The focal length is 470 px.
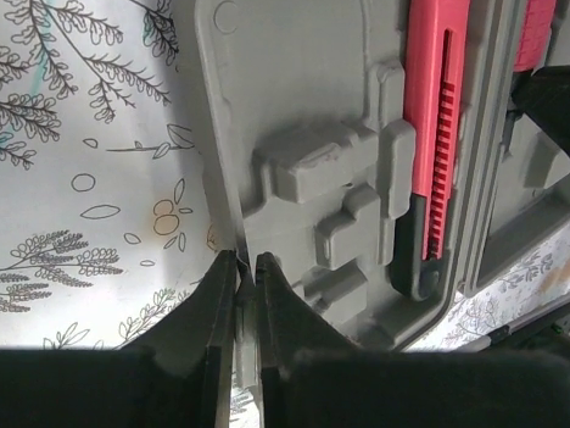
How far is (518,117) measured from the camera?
0.218 m

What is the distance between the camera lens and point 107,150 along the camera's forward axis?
128 millimetres

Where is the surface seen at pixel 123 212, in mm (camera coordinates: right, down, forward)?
(-49, 0, 140)

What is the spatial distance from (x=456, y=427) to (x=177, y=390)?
24 mm

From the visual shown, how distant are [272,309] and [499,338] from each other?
0.391 m

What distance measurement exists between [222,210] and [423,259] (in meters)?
0.116

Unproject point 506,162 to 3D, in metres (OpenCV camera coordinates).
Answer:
(0.111, -0.026, 0.243)

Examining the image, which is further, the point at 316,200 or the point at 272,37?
the point at 316,200

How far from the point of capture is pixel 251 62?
0.136 meters

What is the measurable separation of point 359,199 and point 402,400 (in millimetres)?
152

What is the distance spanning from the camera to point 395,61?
0.171 meters

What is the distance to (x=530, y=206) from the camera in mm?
301

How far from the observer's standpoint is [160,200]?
0.481 feet

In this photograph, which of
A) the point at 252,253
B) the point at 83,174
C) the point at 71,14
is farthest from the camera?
the point at 252,253

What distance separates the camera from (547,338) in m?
0.464

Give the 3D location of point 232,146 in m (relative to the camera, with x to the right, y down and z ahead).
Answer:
(-0.016, -0.021, 0.144)

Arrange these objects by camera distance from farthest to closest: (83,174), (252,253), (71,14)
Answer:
(252,253) > (83,174) > (71,14)

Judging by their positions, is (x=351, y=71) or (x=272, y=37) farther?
(x=351, y=71)

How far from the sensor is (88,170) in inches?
5.01

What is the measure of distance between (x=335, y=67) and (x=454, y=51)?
49 mm

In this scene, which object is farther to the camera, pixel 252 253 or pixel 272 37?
pixel 252 253

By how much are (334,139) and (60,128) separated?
8.3 centimetres

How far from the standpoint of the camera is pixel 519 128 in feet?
0.749
